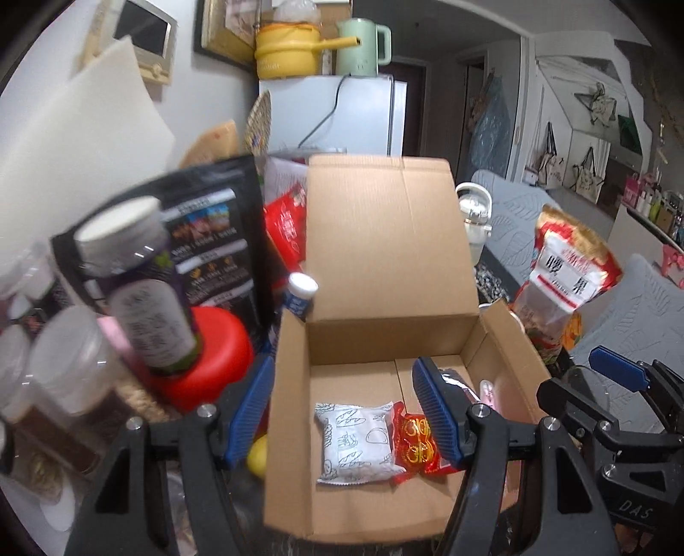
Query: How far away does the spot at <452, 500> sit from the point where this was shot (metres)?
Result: 0.202 m
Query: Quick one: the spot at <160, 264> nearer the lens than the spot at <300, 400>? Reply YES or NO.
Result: YES
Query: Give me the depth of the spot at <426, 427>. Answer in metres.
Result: 0.248 m
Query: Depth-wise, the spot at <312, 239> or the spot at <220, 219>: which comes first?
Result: the spot at <220, 219>
